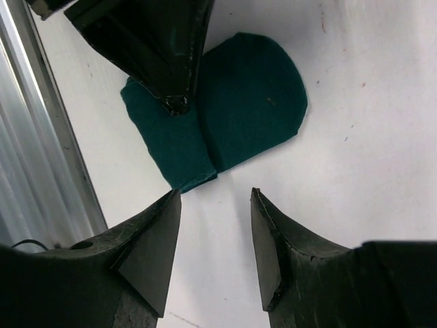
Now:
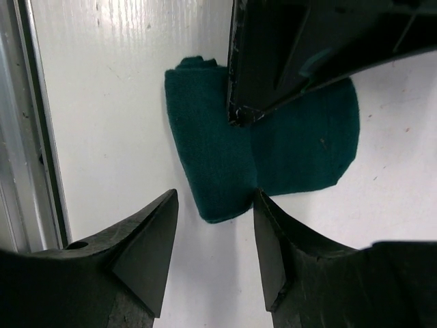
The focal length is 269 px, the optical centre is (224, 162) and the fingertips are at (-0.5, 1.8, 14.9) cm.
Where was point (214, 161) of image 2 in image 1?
[175, 149]
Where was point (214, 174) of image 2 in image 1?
[177, 160]
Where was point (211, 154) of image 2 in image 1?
[171, 145]
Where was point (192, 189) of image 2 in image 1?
[166, 178]
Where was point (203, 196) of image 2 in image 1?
[175, 180]
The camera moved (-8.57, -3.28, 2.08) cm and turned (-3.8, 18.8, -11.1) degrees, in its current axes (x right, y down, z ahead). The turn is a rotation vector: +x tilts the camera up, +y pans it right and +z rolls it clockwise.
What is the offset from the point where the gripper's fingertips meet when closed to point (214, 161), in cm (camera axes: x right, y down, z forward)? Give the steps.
Same point in image 1: (175, 149)
Lens distortion: small
Without the rotation = (175, 149) rotated by (3.8, -18.8, 11.1) degrees = (80, 108)
Parallax in x = 80 - 214 = -134 px
Pixels from centre = 80 - 224 = -144 px
Depth = (focal length * move right - pixels from centre * move ahead) / parallax = (269 * (-8.57) - (-144) * 2.08) / (-134) = (-2305.33 - (-299.52)) / (-134) = -2005.81 / (-134) = 15.0 cm
Right of the camera = (x - centre x) * depth / focal length = (214 - 224) * 15.0 / 269 = -0.6 cm
Down from the camera = (y - centre y) * depth / focal length = (161 - 162) * 15.0 / 269 = -0.1 cm
From the fingertips = (right, down, depth) - fingertips = (-0.6, -0.1, 15.0) - (-0.5, 1.8, 14.9) = (-0.1, -1.9, 0.1) cm
If I closed now, would that point be between the fingertips? no
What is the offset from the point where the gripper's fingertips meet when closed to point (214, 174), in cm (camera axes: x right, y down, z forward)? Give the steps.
Same point in image 1: (177, 160)
Lens distortion: small
Without the rotation = (177, 160) rotated by (3.8, -18.8, 11.1) degrees = (80, 121)
Parallax in x = 80 - 214 = -134 px
Pixels from centre = 80 - 224 = -144 px
Depth = (focal length * move right - pixels from centre * move ahead) / parallax = (269 * (-8.57) - (-144) * 2.08) / (-134) = (-2305.33 - (-299.52)) / (-134) = -2005.81 / (-134) = 15.0 cm
Right of the camera = (x - centre x) * depth / focal length = (214 - 224) * 15.0 / 269 = -0.6 cm
Down from the camera = (y - centre y) * depth / focal length = (174 - 162) * 15.0 / 269 = 0.7 cm
From the fingertips = (right, down, depth) - fingertips = (-0.6, 0.7, 15.0) - (-0.5, 1.8, 14.9) = (-0.1, -1.1, 0.1) cm
If I closed now, would that point be between the fingertips? maybe
